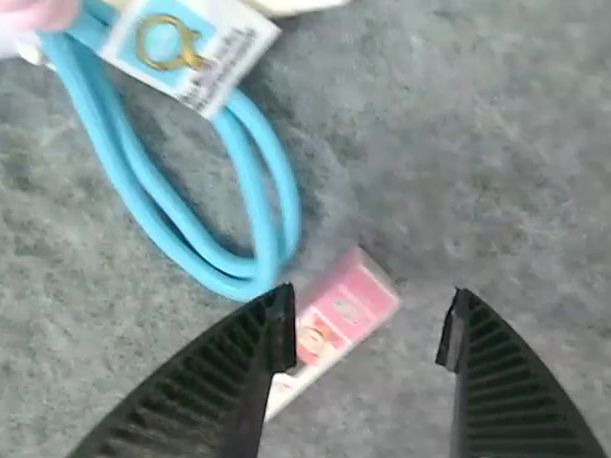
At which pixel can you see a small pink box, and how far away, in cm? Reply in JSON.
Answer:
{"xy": [338, 317], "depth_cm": 14.4}

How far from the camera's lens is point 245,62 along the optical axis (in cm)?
13.1

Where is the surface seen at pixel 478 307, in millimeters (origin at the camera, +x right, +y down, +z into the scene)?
(39, 18, 120)

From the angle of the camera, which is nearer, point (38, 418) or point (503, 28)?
point (503, 28)

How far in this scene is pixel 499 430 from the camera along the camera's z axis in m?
0.09

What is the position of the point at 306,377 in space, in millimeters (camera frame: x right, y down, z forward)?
(0, 40, 150)

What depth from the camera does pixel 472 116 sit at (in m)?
0.14

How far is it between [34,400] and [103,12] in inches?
4.64

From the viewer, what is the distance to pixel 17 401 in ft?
0.57

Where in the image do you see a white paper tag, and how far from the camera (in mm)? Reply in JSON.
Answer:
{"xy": [190, 32], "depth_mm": 125}

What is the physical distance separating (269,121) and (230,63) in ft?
0.07

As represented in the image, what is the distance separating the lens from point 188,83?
0.431 feet

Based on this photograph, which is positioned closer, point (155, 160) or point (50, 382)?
point (155, 160)

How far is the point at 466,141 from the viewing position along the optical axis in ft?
0.47

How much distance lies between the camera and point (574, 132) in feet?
0.47

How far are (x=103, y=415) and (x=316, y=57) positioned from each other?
0.12m

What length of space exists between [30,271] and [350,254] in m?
0.09

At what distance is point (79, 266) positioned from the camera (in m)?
0.16

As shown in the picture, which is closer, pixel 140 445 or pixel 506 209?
pixel 140 445
